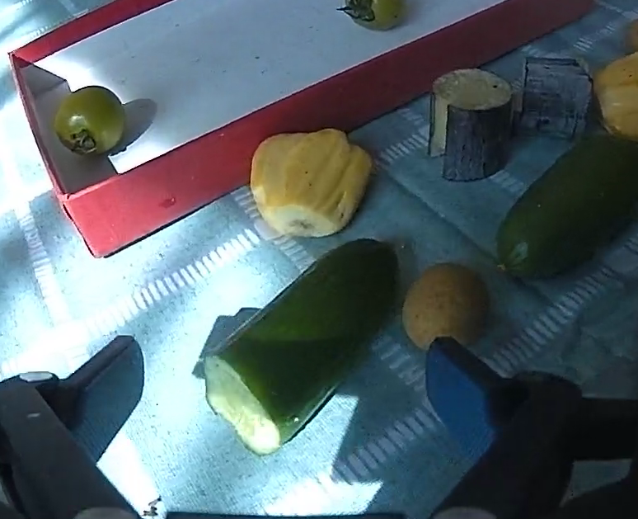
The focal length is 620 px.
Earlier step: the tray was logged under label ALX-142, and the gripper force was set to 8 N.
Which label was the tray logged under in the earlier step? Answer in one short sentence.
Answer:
The tray was logged under label ALX-142.
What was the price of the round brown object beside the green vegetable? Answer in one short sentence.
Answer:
The photo doesn't show what it cost, so I can't tell.
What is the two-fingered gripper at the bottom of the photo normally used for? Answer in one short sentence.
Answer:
It is normally used for grasping and picking up objects.
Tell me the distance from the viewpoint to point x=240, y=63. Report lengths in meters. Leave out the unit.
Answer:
0.330
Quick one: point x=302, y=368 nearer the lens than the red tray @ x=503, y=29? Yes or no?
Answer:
Yes
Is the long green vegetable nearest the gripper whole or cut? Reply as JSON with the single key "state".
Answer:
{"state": "cut"}
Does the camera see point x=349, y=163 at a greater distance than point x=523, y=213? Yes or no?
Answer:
Yes
